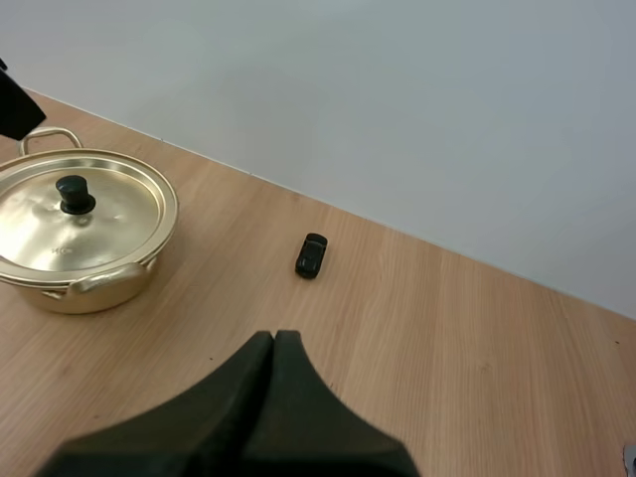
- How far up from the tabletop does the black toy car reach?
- It stands 21mm high.
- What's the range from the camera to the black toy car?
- Somewhere near 429mm.
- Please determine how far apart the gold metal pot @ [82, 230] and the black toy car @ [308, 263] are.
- Around 218mm, point to point.
